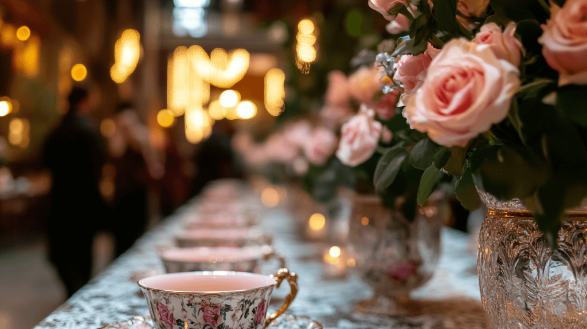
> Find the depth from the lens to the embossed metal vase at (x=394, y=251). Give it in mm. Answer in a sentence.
The camera is separated from the embossed metal vase at (x=394, y=251) by 903 mm.
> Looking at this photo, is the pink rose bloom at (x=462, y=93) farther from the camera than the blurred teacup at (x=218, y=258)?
no
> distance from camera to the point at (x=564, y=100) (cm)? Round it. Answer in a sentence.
The distance between the lens and the point at (x=564, y=100) is 58 cm.
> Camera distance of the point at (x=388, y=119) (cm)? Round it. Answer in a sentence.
The point at (x=388, y=119) is at a depth of 87 cm.
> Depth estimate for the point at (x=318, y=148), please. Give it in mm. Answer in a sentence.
Seen from the camera, the point at (x=318, y=148) lies at a depth of 1146 mm.
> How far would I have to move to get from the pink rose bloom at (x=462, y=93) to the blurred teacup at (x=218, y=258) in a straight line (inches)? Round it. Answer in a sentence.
The Euclidean distance from the pink rose bloom at (x=462, y=93) to the blurred teacup at (x=218, y=258) measures 16 in.
